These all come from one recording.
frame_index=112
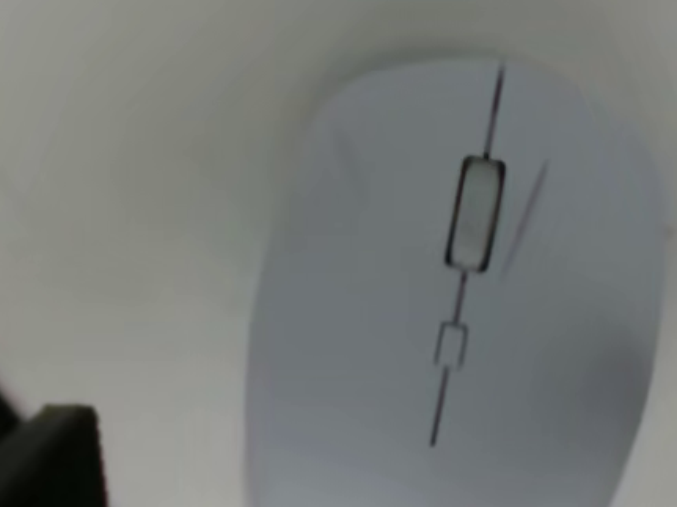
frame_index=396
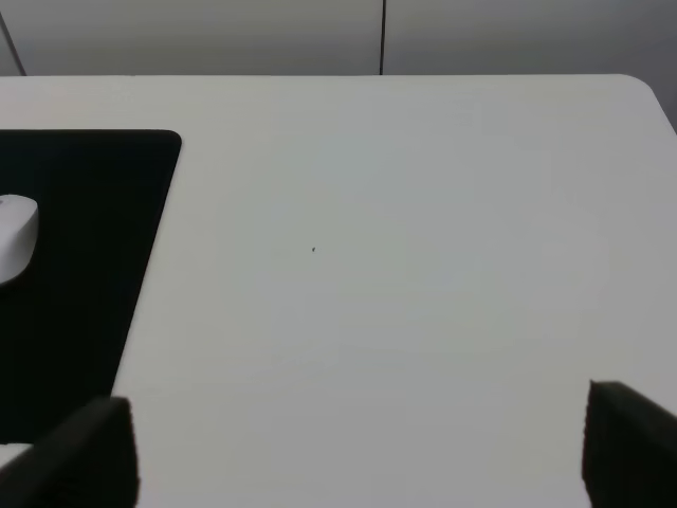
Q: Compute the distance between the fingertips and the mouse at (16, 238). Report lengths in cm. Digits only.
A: 43.0
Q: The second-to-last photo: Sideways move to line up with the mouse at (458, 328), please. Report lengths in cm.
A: 1.2 right
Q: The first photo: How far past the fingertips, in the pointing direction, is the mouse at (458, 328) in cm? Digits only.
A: 3.8
